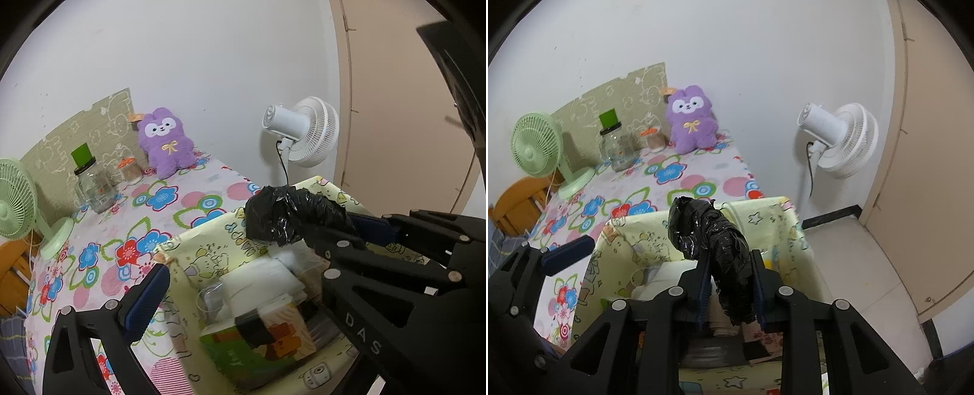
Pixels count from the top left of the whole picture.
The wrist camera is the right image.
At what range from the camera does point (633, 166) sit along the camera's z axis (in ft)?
1.63

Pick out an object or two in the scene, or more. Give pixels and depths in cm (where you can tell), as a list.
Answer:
- open yellow fabric storage box (634, 239): 19.3 cm
- small orange-lidded jar (654, 139): 52.0 cm
- purple plush toy (692, 119): 46.8 cm
- beige door (929, 152)
- green lid (609, 119): 39.7 cm
- rolled black plastic bag (713, 239): 10.9 cm

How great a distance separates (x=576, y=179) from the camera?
481 millimetres

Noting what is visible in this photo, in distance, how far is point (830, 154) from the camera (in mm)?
550

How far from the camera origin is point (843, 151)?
0.48m

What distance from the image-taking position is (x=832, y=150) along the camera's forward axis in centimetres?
53.7

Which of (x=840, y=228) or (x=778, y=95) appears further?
(x=840, y=228)

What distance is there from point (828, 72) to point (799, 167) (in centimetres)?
45.6

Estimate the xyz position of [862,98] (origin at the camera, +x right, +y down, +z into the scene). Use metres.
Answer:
(0.617, -0.508, 0.593)

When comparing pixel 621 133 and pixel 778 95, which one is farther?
pixel 778 95

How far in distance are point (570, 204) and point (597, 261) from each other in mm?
450

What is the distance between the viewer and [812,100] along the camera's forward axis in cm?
59.8

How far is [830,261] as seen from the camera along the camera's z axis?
3.179 ft

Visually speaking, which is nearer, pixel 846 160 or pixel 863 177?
pixel 846 160

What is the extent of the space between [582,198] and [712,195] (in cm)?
40.2

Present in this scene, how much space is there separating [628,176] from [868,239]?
4.530 feet

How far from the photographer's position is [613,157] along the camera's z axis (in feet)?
1.50

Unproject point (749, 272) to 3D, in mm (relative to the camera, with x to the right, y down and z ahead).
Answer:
(11, 36, 100)
